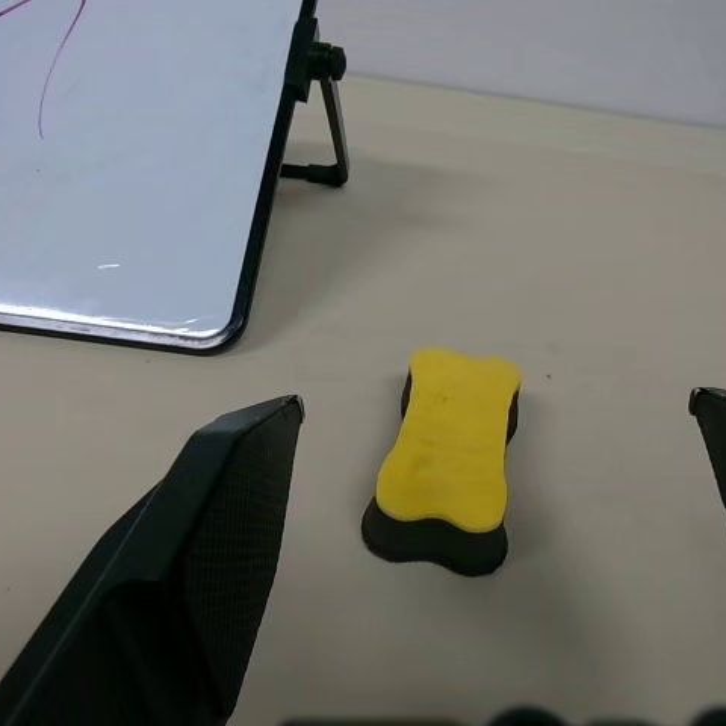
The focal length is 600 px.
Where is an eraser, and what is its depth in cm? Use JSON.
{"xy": [446, 454], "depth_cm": 17.6}
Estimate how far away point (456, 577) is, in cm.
16.3
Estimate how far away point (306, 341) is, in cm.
24.1
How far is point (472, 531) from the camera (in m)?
0.16
